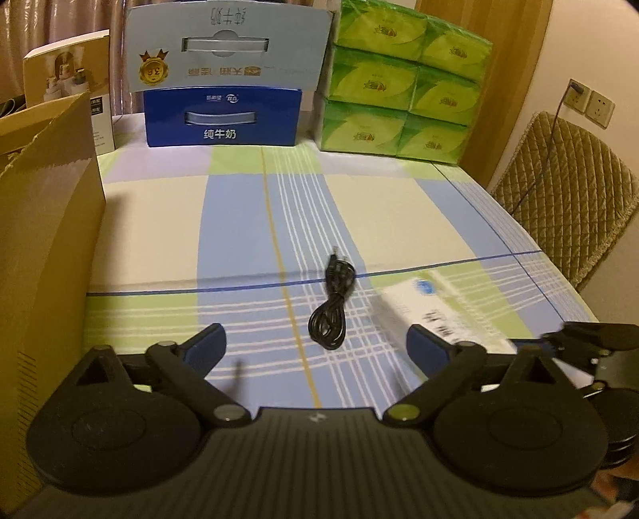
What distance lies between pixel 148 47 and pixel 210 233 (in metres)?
0.276

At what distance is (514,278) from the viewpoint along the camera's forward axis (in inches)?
11.66

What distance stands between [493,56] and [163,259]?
0.895 meters

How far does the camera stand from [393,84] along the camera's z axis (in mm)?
377

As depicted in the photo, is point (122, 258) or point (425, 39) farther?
point (425, 39)

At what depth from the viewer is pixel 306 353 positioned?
19.5 centimetres

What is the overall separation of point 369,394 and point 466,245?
228 millimetres

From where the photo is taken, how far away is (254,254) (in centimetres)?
25.5

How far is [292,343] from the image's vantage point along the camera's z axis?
200 millimetres

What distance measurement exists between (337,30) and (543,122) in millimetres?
707

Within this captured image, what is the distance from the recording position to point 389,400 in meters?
0.177

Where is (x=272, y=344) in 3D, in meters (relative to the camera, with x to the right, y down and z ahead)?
(-0.030, 0.062, 0.196)

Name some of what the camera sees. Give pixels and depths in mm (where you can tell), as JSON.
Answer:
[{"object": "open brown cardboard box", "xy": [44, 224]}, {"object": "quilted chair", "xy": [567, 200], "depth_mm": 587}, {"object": "coiled black cable", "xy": [332, 311]}, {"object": "small printed carton", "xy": [68, 80]}]

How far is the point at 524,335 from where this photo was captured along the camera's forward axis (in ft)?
0.763

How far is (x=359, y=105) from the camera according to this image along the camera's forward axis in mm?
394

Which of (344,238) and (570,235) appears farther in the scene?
(570,235)

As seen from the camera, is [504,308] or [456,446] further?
[504,308]

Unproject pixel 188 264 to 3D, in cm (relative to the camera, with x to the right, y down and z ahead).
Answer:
(-10.8, 0.8, 23.4)
